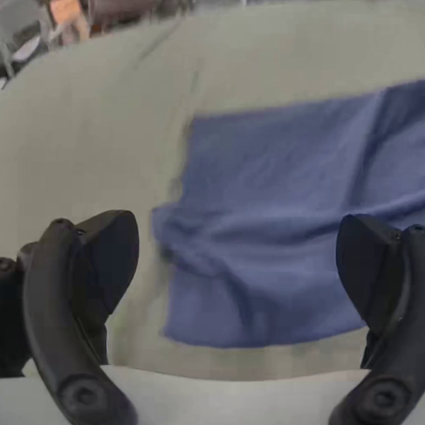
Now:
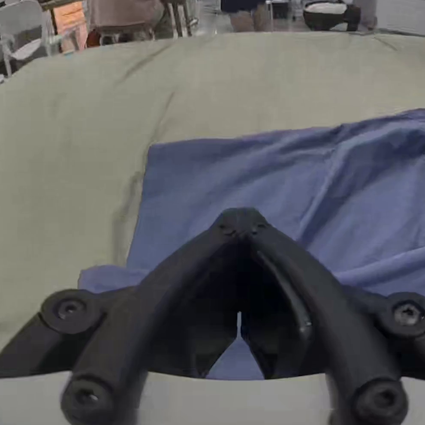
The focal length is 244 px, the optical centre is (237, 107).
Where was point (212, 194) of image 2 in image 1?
[265, 180]
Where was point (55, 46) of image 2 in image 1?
[55, 40]
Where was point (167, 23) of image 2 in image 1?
[169, 2]
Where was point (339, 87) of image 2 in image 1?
[369, 53]
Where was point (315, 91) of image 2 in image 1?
[346, 58]
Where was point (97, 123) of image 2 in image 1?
[119, 114]
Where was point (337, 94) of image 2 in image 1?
[369, 61]
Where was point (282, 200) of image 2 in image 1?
[340, 180]
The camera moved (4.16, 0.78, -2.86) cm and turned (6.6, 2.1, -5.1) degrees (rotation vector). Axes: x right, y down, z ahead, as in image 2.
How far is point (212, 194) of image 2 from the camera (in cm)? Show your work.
Same point in image 1: (265, 180)
Lens distortion: small
Corrected for the turn = (265, 180) rotated by (-6.6, -2.1, 5.1) degrees = (249, 213)
Disparity in x = 249 - 212 = 37 px
Pixels from centre = 249 - 237 = 12 px
Depth = (focal length * move right - pixels from centre * move ahead) / disparity = (244 * 4.16 - 12 * (-2.86)) / 37 = (1015.04 - (-34.32)) / 37 = 1049.36 / 37 = 28.4 cm
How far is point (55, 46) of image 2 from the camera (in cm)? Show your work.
Same point in image 1: (55, 40)
Lens distortion: too large to triangulate
Estimated depth: about 127.4 cm
